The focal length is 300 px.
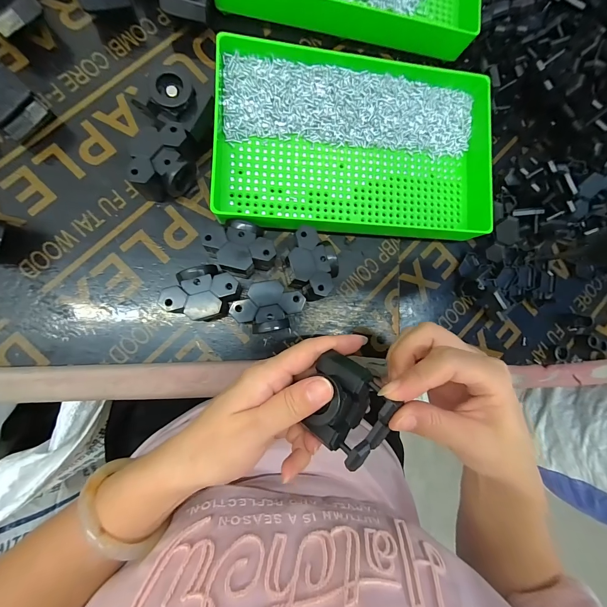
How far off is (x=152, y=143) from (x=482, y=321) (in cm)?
33.9

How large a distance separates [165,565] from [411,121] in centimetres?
39.8

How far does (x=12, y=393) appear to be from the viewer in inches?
8.96

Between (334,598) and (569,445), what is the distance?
67.1 cm

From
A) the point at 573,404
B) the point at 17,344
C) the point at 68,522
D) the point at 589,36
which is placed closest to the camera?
the point at 68,522

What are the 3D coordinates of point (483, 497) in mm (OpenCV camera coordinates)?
(148, 160, 245)

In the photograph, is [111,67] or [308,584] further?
[111,67]

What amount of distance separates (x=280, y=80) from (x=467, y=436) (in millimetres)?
310

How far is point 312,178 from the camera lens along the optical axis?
27.1 centimetres

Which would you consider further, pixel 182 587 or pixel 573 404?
pixel 573 404

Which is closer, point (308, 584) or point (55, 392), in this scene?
point (308, 584)

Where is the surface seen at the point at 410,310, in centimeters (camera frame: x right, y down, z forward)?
(10.5, 0.7, 29.1)

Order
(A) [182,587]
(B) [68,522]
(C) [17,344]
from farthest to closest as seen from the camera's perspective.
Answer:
(C) [17,344] > (B) [68,522] > (A) [182,587]

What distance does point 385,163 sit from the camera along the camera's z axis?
282mm

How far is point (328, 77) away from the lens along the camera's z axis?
261 millimetres

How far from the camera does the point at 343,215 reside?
27.4 cm

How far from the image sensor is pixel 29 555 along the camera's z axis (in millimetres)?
210

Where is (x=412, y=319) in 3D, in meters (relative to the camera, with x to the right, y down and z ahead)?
(0.107, 0.015, 0.291)

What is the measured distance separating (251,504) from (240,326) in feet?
0.470

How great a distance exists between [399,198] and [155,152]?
0.212 m

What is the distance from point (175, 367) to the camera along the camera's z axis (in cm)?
24.8

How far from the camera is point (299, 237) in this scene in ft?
0.777

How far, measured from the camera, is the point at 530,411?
68.1cm
